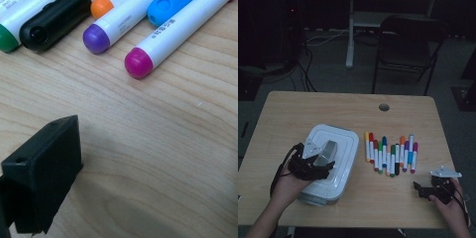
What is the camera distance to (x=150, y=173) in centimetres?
9.9

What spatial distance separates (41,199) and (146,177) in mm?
47

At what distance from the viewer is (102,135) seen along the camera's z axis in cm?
11.1

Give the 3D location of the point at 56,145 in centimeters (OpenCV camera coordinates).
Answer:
(-2.0, 0.9, 7.5)

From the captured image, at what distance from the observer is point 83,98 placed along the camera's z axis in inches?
4.79

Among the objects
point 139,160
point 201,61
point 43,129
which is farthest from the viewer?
point 201,61

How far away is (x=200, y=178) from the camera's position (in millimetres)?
95

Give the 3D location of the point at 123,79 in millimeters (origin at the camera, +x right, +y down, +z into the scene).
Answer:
(3, -22, 124)

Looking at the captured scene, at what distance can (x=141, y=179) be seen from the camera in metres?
0.10

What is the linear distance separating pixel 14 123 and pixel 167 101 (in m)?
0.08

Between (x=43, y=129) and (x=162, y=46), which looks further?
(x=162, y=46)

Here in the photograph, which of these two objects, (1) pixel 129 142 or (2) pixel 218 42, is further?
(2) pixel 218 42

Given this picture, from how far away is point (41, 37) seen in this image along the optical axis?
0.427ft

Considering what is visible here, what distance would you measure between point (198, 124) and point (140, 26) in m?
0.07

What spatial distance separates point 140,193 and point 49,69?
86mm

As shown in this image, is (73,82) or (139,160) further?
(73,82)

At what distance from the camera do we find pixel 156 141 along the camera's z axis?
106 mm

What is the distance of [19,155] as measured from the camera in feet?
0.22

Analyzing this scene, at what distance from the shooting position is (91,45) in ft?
0.42

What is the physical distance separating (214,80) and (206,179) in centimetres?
5.4

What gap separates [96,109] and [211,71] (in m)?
0.07

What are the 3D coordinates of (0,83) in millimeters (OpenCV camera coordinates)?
(-64, -19, 133)

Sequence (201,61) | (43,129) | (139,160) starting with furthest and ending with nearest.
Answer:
(201,61) > (139,160) > (43,129)
